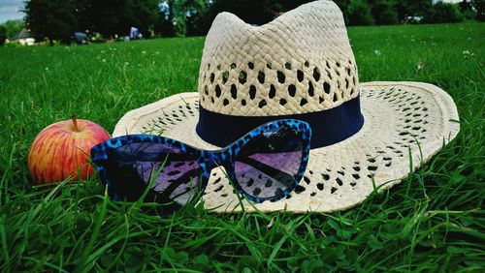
(1) How long is the sunglass lens at pixel (153,172) in actual size? Use centimeters. Answer in JSON.
Solution: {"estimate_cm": 6.6}
(2) What's the grasp width for the apple at pixel (64,150)? Use centimeters. Answer in JSON.
Solution: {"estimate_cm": 6.6}
(3) How far does the sunglass lens at pixel (153,172) lie from the point of view of this shot? Use centimeters. Answer in JSON.
Solution: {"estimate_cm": 34.5}
(4) I'm curious how long the sunglasses is. Use centimeters. Answer in JSON.
Solution: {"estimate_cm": 14.3}
